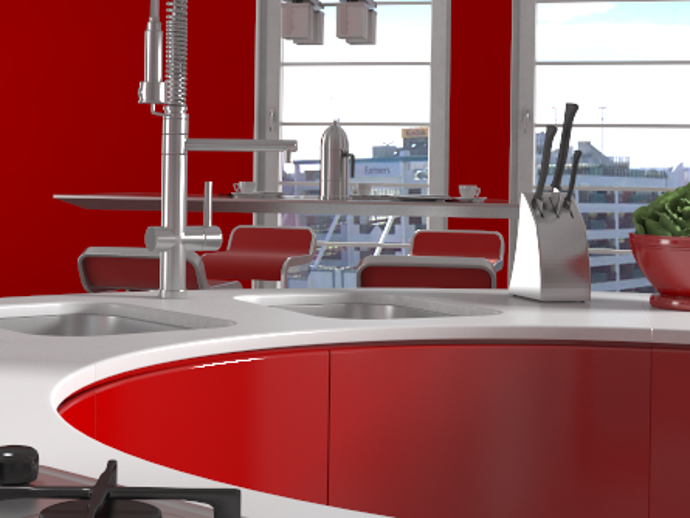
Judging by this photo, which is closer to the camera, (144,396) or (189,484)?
(189,484)

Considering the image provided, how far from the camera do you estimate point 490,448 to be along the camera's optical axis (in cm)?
194

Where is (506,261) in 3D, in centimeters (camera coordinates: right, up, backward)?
(79, -1, -685)

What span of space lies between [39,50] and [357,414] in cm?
575

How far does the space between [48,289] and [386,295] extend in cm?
515

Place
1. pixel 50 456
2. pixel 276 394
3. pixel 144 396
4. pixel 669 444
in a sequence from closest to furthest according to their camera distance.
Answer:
pixel 50 456 → pixel 144 396 → pixel 276 394 → pixel 669 444

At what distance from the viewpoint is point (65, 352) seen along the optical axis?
153 cm

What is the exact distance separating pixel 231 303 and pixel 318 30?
9.95 ft

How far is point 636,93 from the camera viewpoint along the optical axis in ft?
22.4

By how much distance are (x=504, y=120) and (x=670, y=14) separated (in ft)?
3.12

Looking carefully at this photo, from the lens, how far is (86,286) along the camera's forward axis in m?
4.22

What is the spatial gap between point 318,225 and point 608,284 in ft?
4.86

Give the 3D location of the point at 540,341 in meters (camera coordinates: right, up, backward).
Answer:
(0.27, -0.11, -1.96)

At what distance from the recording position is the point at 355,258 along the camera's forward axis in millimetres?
7105

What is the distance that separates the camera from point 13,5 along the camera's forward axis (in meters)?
7.23

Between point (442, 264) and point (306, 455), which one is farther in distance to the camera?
point (442, 264)

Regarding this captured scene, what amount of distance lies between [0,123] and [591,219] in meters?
3.14

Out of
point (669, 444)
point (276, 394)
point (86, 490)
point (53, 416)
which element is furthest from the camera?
point (669, 444)

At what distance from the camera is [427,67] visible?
698 centimetres

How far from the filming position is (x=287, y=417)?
5.90 feet

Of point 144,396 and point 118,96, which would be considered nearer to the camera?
point 144,396

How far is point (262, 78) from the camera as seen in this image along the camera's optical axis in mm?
7144

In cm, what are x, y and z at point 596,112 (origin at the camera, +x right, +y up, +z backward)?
(124, 73, -685)
